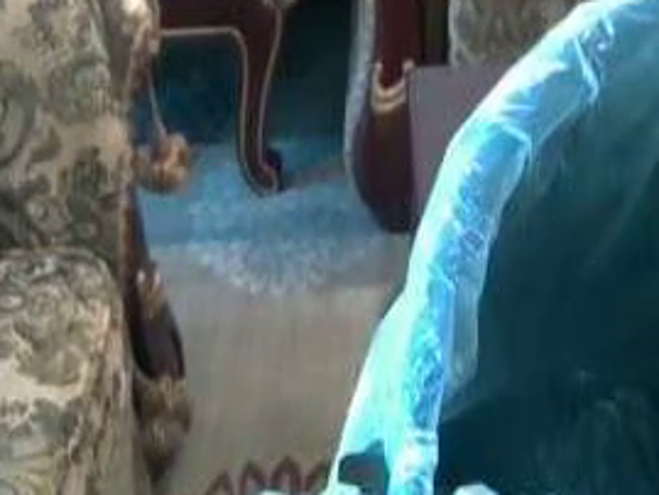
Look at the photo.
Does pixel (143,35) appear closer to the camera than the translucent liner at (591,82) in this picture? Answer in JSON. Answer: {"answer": false}
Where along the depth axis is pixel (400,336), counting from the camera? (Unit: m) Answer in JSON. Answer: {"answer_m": 0.171}
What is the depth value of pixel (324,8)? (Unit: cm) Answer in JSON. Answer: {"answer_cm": 154.1}
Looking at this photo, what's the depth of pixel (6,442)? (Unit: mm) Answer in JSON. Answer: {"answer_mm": 771}
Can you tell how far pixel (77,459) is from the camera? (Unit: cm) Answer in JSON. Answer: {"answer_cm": 79.8}
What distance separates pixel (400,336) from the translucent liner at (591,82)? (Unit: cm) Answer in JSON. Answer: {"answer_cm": 7.0}
